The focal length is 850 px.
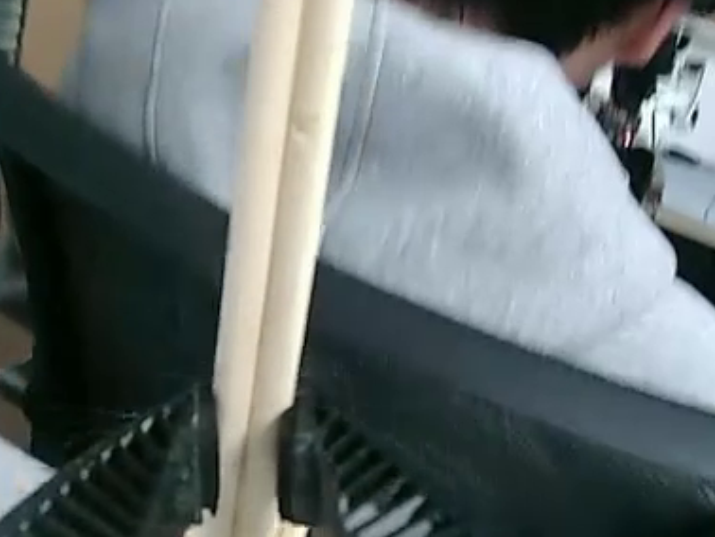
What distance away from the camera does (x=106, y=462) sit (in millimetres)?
110

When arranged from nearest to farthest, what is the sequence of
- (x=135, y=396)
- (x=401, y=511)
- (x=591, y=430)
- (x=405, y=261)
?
(x=401, y=511) → (x=591, y=430) → (x=405, y=261) → (x=135, y=396)

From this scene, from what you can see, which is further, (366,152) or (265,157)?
(366,152)

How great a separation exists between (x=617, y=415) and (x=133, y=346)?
0.928ft

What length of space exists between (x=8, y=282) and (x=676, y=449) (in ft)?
1.557

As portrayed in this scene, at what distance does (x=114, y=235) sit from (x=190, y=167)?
0.287ft

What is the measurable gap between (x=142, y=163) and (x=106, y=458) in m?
0.282

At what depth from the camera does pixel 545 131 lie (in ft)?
1.330

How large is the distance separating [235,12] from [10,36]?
679mm

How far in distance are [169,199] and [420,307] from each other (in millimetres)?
117

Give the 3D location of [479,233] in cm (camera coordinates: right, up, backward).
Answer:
(5.6, 1.6, -39.8)

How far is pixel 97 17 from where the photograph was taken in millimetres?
437

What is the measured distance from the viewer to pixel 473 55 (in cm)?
40.7

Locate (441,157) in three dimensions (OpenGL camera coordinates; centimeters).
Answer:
(3.9, 5.1, -39.9)

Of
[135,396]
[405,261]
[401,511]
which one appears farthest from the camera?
[135,396]

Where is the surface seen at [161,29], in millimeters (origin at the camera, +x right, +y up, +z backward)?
(-95, 116, -411)

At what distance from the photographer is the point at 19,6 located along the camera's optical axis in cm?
96.3

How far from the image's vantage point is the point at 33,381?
62.3 cm

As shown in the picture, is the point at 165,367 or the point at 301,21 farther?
the point at 165,367

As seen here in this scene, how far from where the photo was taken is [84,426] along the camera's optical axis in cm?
57.9

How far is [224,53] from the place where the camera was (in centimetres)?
40.1

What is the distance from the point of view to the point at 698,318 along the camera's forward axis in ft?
1.466

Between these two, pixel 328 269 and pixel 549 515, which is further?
pixel 549 515
